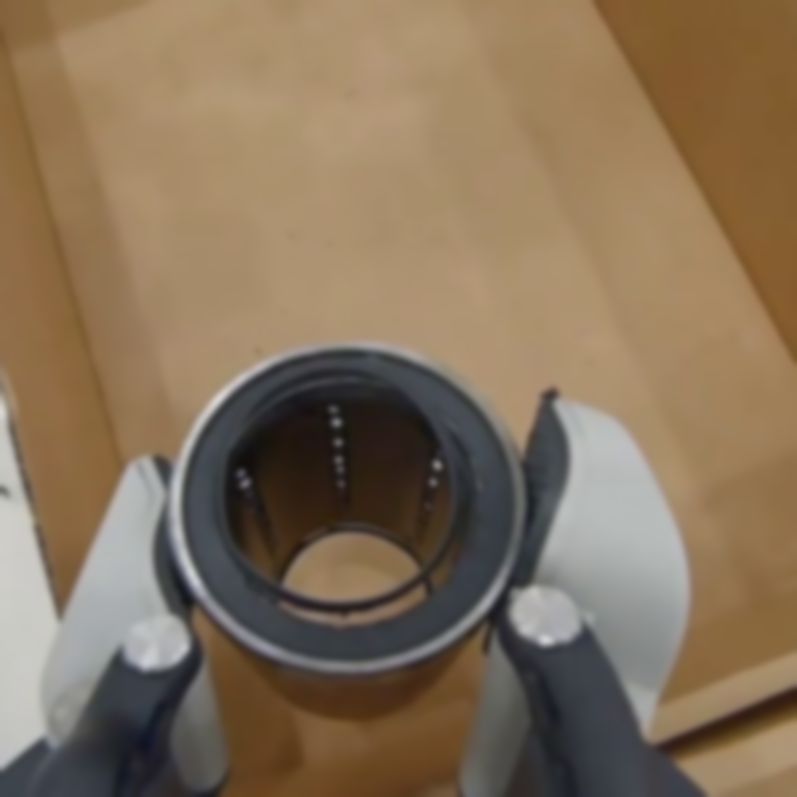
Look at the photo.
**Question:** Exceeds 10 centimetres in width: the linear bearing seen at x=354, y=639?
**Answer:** no

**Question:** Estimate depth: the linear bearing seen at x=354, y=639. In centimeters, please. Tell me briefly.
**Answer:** Maybe 9.7 centimetres.

